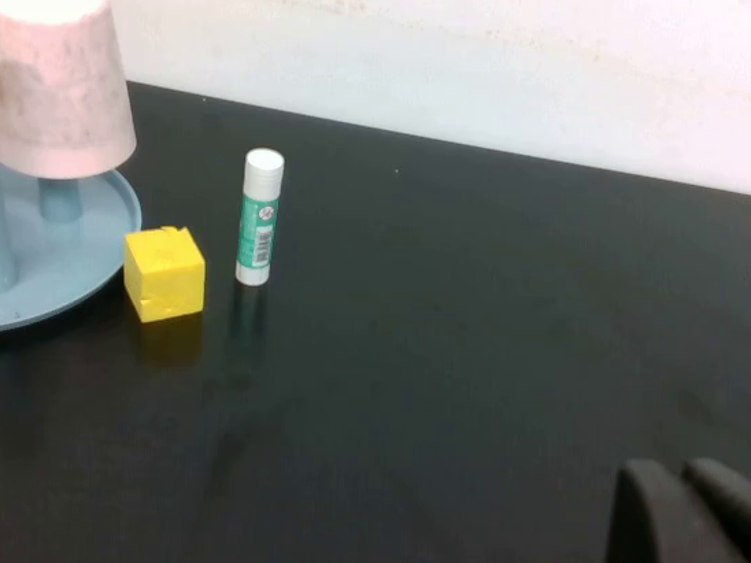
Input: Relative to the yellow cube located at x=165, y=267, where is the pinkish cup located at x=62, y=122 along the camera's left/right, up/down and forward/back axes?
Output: left: 41 mm; up: 62 mm; back: 13 mm
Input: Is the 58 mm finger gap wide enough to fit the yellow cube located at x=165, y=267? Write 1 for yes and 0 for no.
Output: 1
